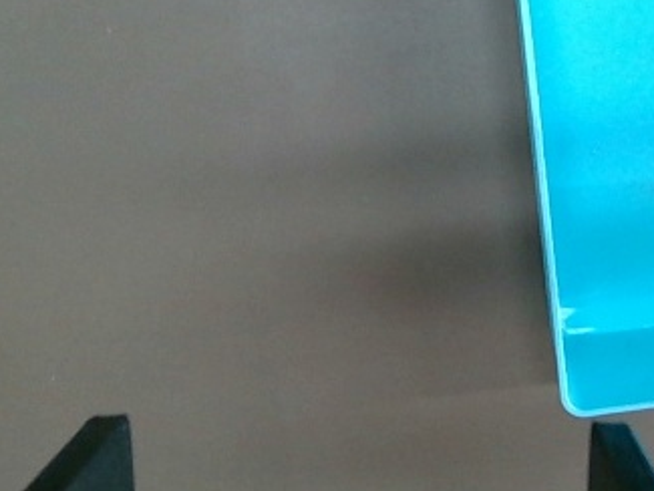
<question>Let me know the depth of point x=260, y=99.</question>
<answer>0.551 meters.</answer>
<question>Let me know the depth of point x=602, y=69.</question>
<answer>0.518 meters.</answer>
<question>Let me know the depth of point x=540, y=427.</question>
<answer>0.588 meters.</answer>
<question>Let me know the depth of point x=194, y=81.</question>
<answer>0.553 meters.</answer>
